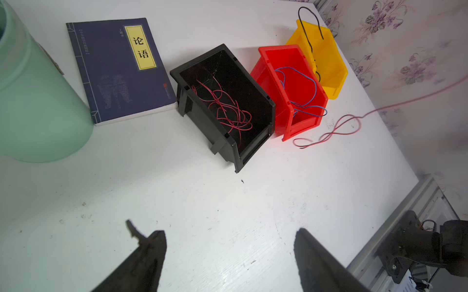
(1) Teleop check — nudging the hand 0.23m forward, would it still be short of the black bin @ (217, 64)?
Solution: yep
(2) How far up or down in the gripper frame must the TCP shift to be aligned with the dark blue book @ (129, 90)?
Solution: You'd move 0.038m up.
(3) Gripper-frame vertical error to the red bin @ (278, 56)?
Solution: For the arm to point straight at the red bin @ (278, 56), its up/down shift in gripper coordinates is 0.086m up.
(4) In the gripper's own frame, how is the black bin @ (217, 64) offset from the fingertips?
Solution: Go 0.027m left, 0.073m up and 0.288m forward.
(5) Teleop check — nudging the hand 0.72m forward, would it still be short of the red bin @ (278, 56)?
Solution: nope
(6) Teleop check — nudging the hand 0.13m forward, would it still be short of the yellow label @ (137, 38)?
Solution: yep
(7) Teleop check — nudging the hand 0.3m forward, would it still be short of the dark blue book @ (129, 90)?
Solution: nope
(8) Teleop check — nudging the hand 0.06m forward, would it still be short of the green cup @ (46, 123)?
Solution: yep
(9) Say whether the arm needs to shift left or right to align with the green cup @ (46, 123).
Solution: The answer is left.
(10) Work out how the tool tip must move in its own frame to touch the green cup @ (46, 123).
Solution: The gripper should go 0.195m left, 0.028m up and 0.102m forward.
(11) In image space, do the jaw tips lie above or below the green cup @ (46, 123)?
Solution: In the image, the jaw tips are below the green cup @ (46, 123).
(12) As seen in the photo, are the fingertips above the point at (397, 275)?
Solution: Yep.
